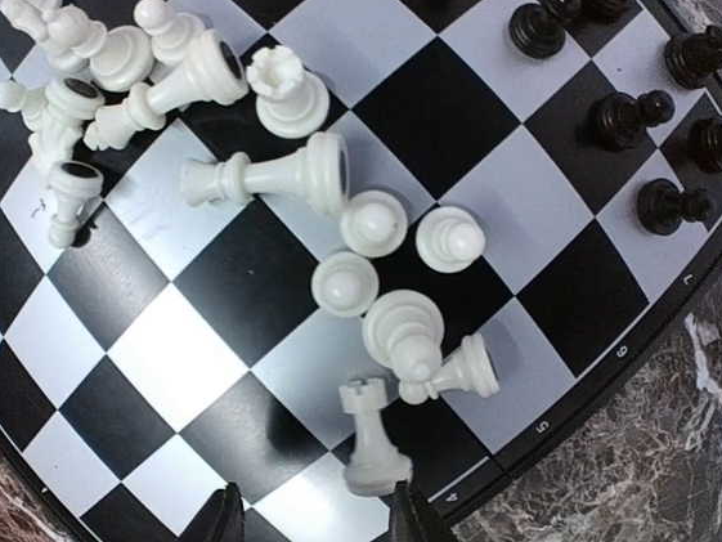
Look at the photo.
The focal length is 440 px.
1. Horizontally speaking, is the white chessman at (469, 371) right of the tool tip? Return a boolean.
True
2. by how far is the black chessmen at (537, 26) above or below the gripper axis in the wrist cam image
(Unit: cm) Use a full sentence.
In the wrist view, the vertical jog that puts the tool tip in line with the black chessmen at (537, 26) is 10.8 centimeters up.
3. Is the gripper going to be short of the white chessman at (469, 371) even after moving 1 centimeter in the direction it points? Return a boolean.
True
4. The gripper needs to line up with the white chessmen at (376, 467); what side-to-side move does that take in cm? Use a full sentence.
The lateral offset of the white chessmen at (376, 467) from the gripper fingertips is 1.5 centimeters to the right.
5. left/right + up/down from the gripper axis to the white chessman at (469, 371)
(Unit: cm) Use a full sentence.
The alignment correction needed for the white chessman at (469, 371) in the end effector's frame is 3.8 centimeters to the right and 2.2 centimeters up.
